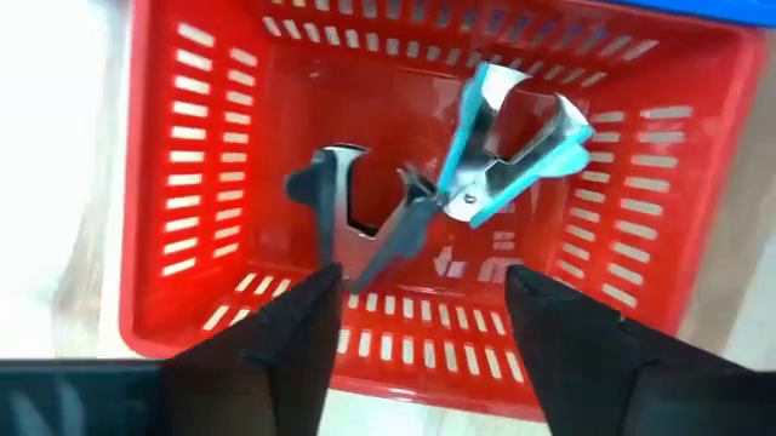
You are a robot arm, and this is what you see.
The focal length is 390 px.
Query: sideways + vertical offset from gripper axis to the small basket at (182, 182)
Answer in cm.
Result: 8.0 cm left and 2.3 cm up.
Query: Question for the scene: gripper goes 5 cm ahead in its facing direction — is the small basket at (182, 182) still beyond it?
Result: No.
